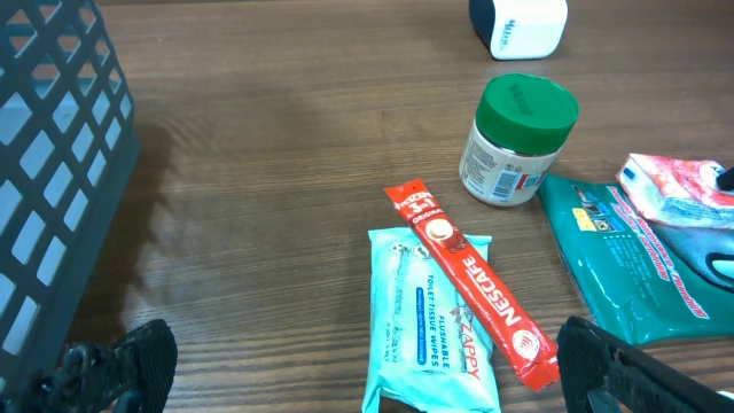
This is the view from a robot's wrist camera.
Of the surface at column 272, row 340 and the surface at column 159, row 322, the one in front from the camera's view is the surface at column 159, row 322.
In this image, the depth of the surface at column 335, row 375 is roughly 219 millimetres.
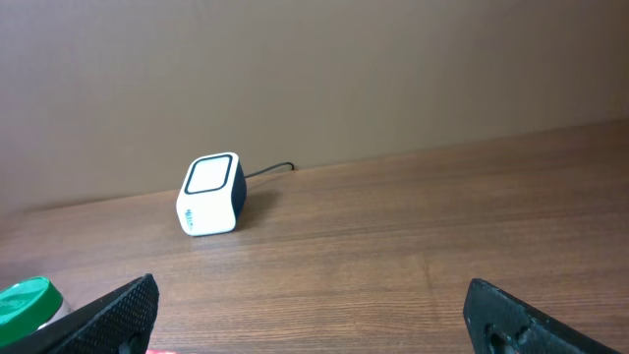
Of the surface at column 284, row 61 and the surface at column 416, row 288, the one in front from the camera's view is the surface at column 416, row 288.
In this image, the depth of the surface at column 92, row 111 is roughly 627 millimetres.
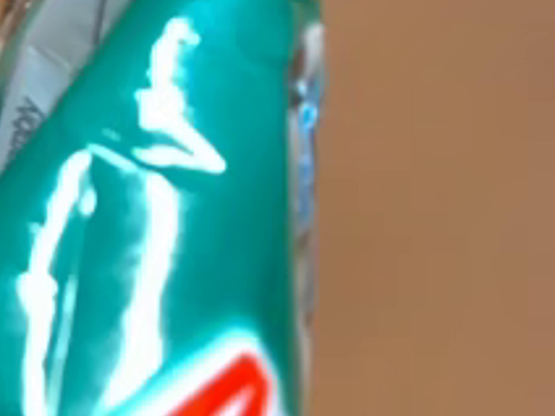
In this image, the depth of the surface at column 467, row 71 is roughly 544 millimetres.
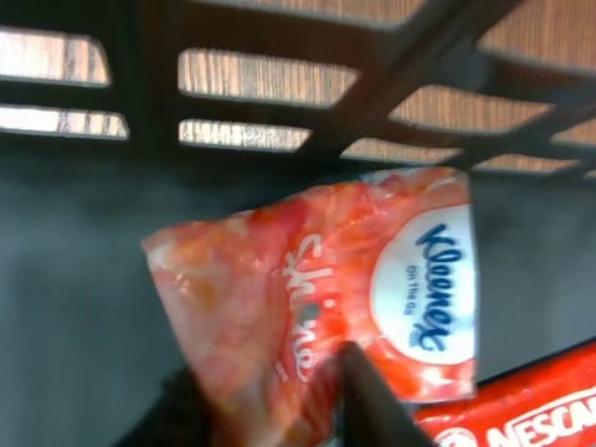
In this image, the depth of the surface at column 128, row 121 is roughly 77 millimetres.
